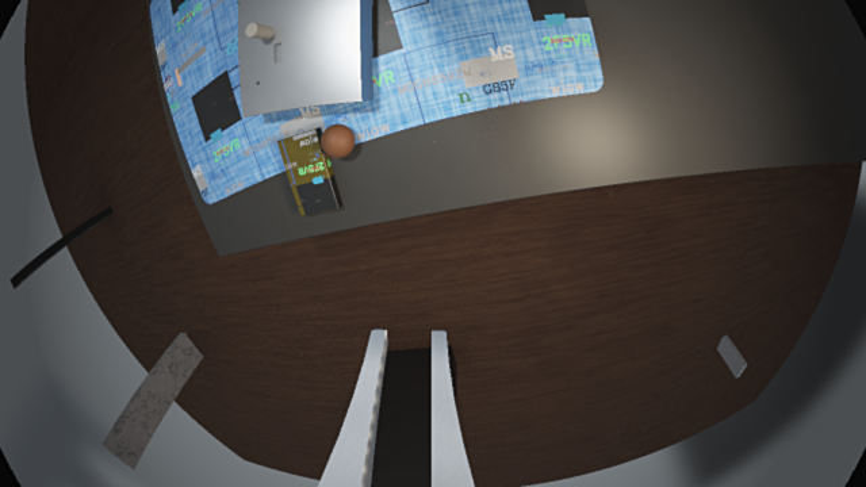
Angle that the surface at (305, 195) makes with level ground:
0°
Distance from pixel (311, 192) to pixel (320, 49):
6 in
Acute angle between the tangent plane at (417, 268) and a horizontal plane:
0°
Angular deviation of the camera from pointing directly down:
29°
